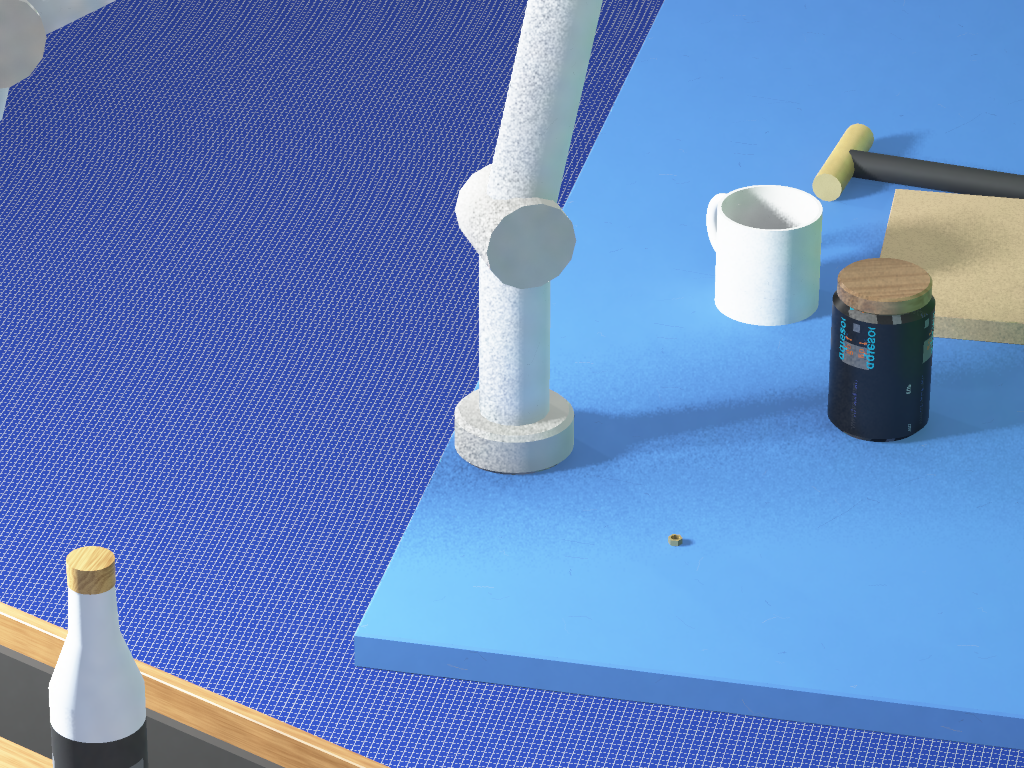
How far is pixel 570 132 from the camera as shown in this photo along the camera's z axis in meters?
3.272

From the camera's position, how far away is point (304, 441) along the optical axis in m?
4.918

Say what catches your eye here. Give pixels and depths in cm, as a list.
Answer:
- mug (766, 253): 356.1 cm
- jar (881, 350): 337.4 cm

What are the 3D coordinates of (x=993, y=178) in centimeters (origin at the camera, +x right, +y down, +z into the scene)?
(42.3, -18.1, 378.9)

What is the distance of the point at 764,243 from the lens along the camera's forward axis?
3.557m

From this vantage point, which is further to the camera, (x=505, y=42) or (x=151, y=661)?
(x=505, y=42)

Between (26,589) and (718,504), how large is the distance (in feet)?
4.827

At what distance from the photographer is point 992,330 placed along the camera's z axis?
356.3 cm

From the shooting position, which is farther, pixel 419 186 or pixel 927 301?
pixel 419 186

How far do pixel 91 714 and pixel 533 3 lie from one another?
78.6 cm

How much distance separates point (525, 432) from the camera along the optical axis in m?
3.359

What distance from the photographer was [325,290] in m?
5.248

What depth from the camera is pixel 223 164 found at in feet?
18.233

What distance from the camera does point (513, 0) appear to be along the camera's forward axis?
19.771ft

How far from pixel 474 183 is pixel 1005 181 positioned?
2.157ft

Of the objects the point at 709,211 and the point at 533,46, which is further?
the point at 709,211

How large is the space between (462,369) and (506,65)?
2.847ft

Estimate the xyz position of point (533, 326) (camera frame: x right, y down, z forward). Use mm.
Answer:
(17, -44, 3331)
